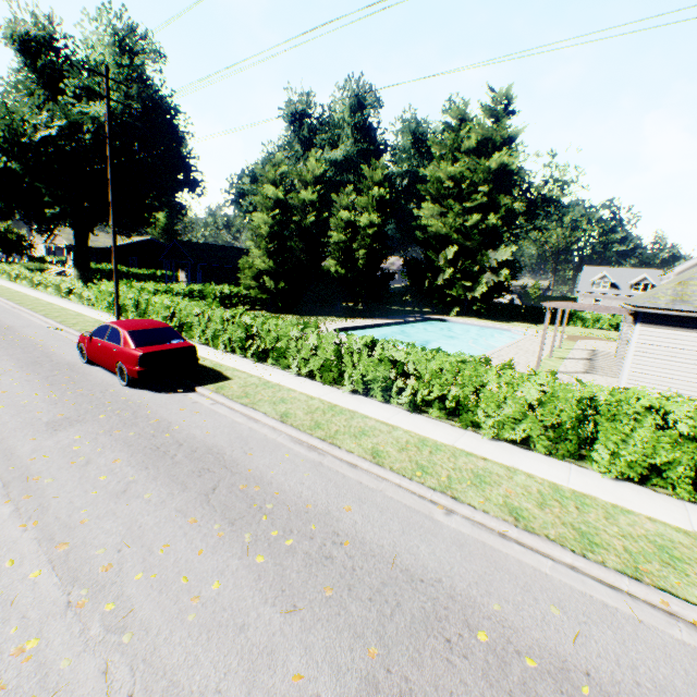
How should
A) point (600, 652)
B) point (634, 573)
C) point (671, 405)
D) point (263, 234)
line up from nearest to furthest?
point (600, 652)
point (634, 573)
point (671, 405)
point (263, 234)

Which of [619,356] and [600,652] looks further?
[619,356]

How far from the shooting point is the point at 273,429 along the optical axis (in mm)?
8094

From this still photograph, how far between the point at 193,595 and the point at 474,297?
41056 millimetres

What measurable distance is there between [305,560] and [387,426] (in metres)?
4.40

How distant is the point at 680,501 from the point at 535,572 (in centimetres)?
404

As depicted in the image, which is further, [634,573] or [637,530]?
[637,530]

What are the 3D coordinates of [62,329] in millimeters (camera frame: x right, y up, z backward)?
(-13138, 876, -16016)

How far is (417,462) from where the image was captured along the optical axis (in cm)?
696

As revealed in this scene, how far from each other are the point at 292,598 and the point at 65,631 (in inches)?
86.1

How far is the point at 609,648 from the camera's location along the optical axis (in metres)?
3.71

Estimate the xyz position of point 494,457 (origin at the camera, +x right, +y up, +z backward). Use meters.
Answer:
(3.13, -2.34, -7.45)

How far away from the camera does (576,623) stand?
396cm

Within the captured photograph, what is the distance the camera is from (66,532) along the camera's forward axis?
15.1 ft

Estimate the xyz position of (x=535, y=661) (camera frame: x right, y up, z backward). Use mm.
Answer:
(1878, -3148, -3504)

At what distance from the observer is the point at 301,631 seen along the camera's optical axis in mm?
3594

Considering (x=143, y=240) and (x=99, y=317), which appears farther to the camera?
(x=143, y=240)

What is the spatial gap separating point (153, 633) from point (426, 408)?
808cm

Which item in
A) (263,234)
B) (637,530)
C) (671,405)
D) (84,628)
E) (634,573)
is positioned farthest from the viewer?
(263,234)

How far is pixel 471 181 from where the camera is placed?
38.1 m

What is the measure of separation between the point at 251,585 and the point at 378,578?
5.02 ft

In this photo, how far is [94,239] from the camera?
5056cm

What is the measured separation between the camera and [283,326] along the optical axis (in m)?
12.2
